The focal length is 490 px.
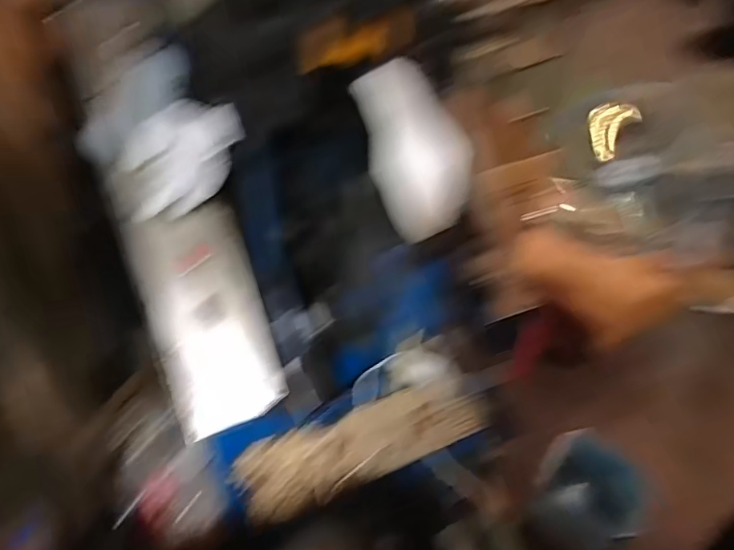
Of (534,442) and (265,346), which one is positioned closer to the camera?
(265,346)

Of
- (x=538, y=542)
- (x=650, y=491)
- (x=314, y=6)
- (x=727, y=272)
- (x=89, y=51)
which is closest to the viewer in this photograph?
(x=314, y=6)

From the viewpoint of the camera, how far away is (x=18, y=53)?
2.308 ft

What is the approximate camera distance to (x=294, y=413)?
32.52 inches

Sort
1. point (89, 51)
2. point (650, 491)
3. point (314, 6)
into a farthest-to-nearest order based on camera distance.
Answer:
point (650, 491)
point (89, 51)
point (314, 6)

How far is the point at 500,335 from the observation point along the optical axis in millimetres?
1249

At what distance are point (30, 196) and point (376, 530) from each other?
1106mm

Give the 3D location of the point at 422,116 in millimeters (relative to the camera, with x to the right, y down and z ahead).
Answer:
(56, -163, 504)

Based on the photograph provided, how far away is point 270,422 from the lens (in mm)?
815

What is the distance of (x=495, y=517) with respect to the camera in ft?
4.065

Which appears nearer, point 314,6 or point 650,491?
point 314,6

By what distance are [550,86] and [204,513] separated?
193.3 cm

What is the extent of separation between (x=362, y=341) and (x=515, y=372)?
1.883 feet

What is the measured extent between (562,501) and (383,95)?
3.523 ft

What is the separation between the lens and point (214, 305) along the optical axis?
78.3cm

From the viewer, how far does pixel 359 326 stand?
91.0 cm

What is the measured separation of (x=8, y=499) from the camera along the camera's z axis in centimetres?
58.3

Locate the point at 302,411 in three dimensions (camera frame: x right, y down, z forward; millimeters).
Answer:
(-112, 234, 827)

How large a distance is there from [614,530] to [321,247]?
91.1cm

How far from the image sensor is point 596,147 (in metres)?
1.504

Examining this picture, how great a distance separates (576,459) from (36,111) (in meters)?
1.293

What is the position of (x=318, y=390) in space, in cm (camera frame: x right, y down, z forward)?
(-9.0, 21.1, 88.3)

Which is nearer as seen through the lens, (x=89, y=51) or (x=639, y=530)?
(x=89, y=51)
